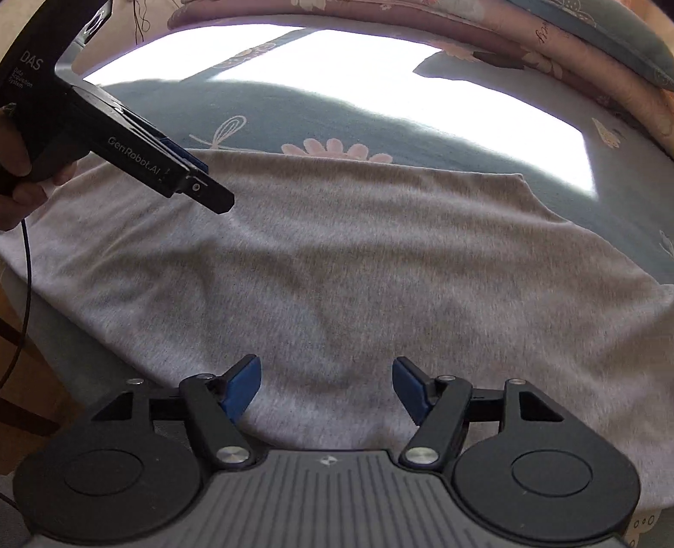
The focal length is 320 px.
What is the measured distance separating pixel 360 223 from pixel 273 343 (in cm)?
11.1

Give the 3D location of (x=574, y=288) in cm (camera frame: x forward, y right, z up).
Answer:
(20.3, 18.9, -0.9)

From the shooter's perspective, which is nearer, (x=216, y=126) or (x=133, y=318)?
(x=133, y=318)

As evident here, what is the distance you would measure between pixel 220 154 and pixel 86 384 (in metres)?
0.233

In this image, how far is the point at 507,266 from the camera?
0.708 feet

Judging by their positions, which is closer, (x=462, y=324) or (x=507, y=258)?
(x=462, y=324)

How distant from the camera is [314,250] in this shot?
0.220m

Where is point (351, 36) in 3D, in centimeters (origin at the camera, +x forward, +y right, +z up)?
(57.6, 3.7, 53.7)

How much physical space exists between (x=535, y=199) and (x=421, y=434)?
27.4cm

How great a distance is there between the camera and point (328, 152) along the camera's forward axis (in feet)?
0.990

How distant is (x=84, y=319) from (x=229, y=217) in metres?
0.145

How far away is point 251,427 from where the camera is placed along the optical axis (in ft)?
0.517

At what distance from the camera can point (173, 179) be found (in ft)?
0.433

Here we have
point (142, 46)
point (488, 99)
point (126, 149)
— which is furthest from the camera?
point (142, 46)

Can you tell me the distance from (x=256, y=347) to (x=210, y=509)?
14.9 centimetres

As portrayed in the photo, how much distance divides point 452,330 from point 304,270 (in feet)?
0.342

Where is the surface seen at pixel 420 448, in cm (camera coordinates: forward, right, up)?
(6.0, 1.8, -3.7)

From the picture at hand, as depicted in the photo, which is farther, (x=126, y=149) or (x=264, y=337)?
(x=264, y=337)

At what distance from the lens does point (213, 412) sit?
0.072 m

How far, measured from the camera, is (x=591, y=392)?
0.159m

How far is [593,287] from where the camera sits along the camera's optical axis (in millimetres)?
201

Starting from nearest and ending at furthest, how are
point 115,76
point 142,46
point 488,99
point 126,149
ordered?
point 126,149 → point 488,99 → point 115,76 → point 142,46

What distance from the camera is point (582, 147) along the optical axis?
365 millimetres
